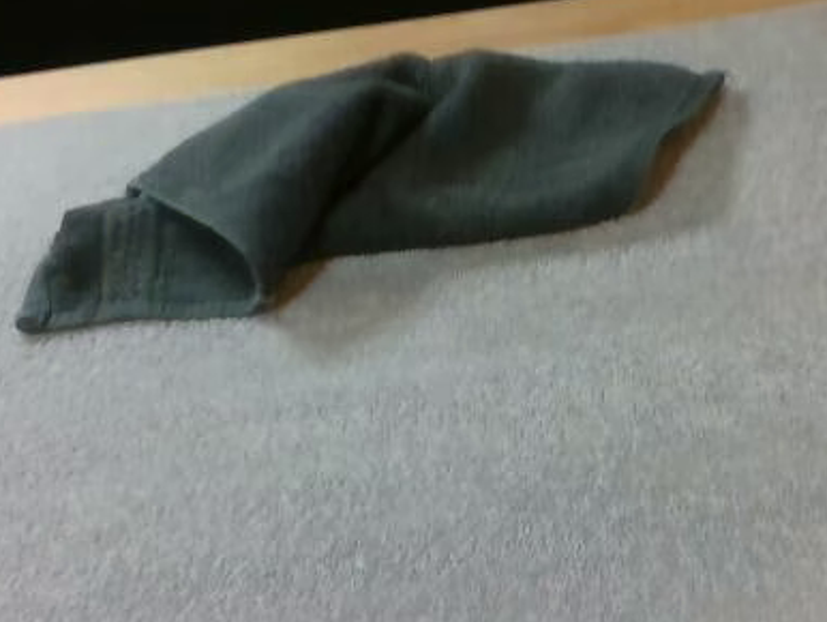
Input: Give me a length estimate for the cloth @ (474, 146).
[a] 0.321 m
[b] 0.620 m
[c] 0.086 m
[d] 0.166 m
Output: [a] 0.321 m
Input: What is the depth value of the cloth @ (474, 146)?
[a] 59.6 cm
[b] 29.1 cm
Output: [a] 59.6 cm
